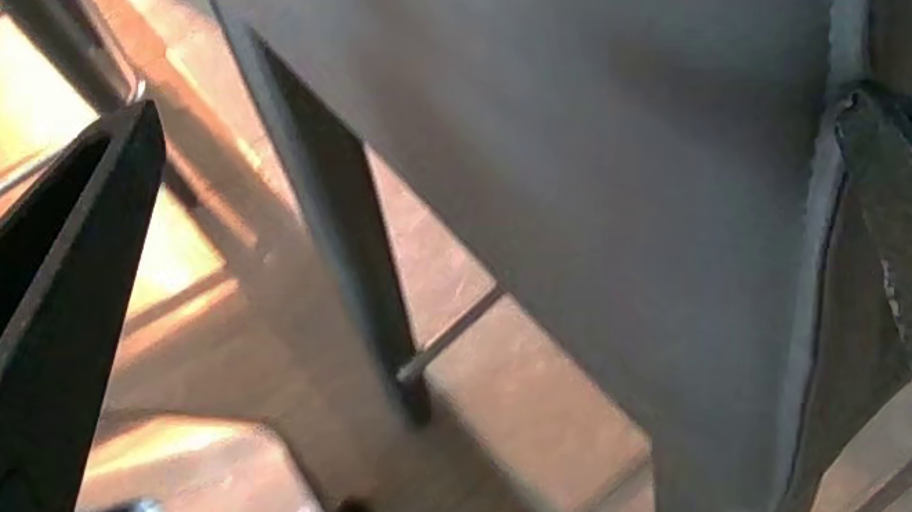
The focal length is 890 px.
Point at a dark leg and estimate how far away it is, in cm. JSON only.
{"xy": [317, 146], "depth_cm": 57.5}
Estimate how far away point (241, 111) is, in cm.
117.4
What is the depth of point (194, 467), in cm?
61.4
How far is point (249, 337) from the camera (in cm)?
95.4
